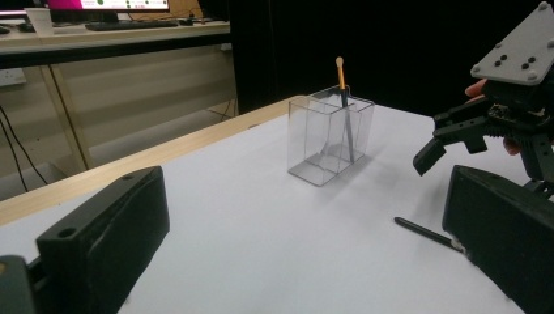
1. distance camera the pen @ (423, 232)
0.294m
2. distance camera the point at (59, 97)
1.185m
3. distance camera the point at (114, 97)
1.369m
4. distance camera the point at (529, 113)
0.246m
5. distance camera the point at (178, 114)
1.694m
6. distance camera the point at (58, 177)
1.338m
